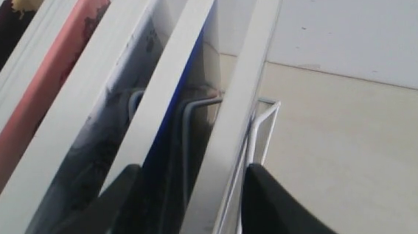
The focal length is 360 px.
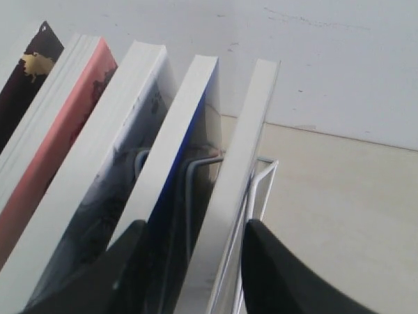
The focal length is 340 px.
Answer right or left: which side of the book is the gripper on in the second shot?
right
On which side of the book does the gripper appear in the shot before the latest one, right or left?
right
